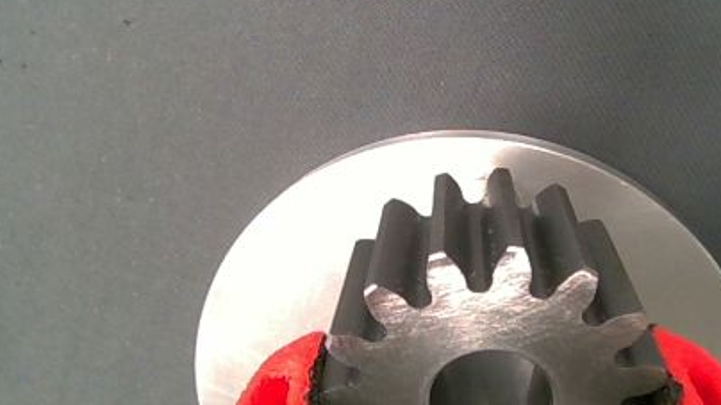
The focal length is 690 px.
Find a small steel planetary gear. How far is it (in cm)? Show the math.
Pixel: (527, 323)
Opposite edges: (327, 401), (638, 301)
Apparent size = sqrt((638 - 327)^2 + (401 - 301)^2) = 327 px
Physical size ≈ 3.8 cm
Distance = focal length * physical size / apparent size = 690 * 3.8 / 327 = 8.0 cm
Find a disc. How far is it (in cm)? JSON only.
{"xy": [272, 293], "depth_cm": 16.3}
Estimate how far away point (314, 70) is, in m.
0.15
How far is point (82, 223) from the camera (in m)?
0.17
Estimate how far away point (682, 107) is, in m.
0.14
